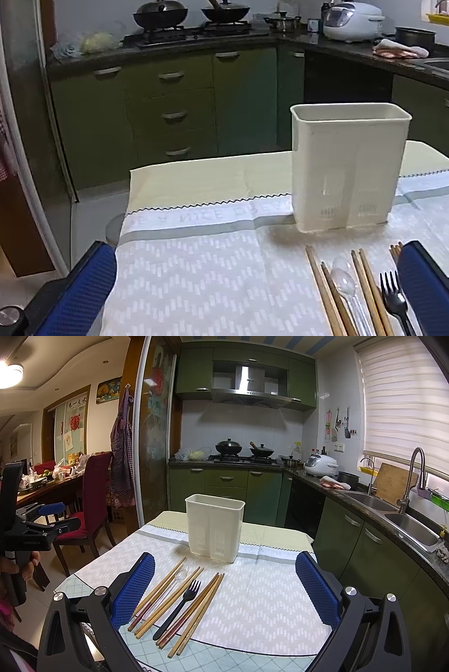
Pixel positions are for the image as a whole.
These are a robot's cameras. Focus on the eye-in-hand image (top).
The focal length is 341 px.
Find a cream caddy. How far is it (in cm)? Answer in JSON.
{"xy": [349, 167], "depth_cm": 40.3}
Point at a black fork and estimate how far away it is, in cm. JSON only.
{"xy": [406, 327], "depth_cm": 28.9}
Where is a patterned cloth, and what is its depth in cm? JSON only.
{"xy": [205, 313], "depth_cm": 32.3}
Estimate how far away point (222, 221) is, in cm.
47.2
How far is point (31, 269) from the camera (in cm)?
120.3
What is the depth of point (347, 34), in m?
1.59
